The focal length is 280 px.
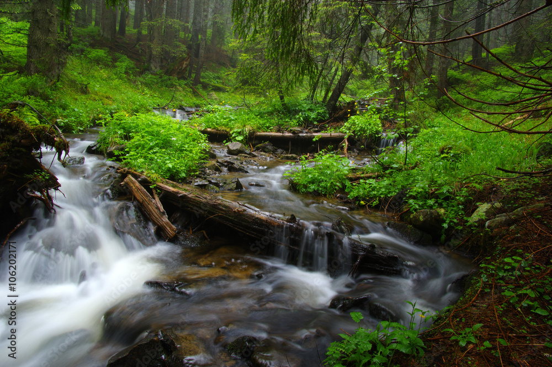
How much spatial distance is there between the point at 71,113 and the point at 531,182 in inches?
511

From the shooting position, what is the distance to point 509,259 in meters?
3.09

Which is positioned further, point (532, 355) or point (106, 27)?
point (106, 27)

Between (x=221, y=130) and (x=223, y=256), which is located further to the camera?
(x=221, y=130)

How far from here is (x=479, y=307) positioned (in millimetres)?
2742

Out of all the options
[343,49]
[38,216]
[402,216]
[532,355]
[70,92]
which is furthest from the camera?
[70,92]

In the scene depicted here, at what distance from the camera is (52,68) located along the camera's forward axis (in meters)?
10.5

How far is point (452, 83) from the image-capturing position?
49.4 feet

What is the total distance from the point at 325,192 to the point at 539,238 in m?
4.37

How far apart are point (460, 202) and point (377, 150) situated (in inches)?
242

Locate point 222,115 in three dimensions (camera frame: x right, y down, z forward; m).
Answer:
(-2.52, -3.24, 13.27)

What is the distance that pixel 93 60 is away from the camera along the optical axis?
17781 mm

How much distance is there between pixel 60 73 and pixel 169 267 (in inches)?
435

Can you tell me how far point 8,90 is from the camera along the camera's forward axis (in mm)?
8539

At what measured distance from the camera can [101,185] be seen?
19.8ft

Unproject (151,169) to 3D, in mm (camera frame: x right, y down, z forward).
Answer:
(-2709, -312, 6109)

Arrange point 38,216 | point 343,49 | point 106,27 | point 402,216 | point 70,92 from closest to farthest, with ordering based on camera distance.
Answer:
point 343,49, point 38,216, point 402,216, point 70,92, point 106,27

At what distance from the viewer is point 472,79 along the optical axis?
15.3m

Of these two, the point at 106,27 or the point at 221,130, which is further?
the point at 106,27

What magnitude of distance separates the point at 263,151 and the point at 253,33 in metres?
7.95

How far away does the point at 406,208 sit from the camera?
229 inches

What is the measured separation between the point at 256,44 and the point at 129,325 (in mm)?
12137

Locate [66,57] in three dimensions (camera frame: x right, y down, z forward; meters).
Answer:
(-10.68, -6.45, 14.31)
